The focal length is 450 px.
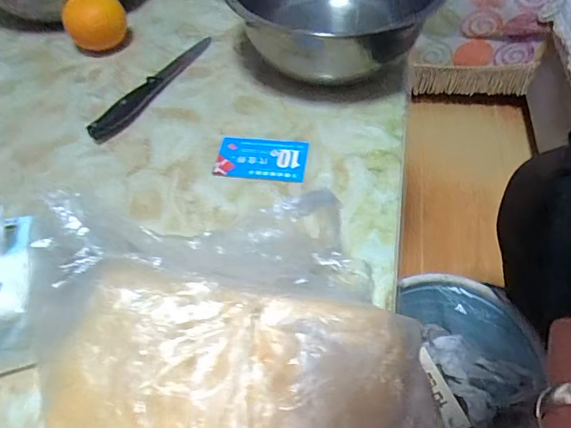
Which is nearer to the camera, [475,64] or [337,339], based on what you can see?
[337,339]

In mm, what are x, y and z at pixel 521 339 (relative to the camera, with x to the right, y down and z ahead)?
(299, 159, 568)

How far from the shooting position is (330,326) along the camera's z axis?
0.889 ft

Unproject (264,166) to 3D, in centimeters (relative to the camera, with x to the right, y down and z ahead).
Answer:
(-2.1, -4.7, 44.6)

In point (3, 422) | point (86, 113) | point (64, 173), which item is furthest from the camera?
point (86, 113)

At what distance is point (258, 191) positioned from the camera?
1.395 feet

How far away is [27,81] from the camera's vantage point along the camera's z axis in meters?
0.56

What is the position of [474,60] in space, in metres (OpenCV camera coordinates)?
(0.472, -0.383, 1.119)

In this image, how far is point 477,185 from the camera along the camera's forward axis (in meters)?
1.03

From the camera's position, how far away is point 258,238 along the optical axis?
0.977 feet

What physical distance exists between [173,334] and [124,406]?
2.10 inches

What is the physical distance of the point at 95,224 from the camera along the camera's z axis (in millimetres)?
320

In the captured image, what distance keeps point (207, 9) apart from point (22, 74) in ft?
0.86

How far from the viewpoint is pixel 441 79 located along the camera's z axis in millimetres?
1162

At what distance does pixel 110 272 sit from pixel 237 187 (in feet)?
0.55

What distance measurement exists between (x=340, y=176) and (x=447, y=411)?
1.156ft

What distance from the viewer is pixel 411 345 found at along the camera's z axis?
0.880 ft

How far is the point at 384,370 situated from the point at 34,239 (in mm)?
246

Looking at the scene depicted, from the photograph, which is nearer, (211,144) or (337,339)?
(337,339)

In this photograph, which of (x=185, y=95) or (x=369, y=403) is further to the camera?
(x=185, y=95)

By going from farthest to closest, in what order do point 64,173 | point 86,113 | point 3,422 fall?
point 86,113 → point 64,173 → point 3,422

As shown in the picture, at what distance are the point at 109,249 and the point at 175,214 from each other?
111 mm

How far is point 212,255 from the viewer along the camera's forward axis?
0.29 m
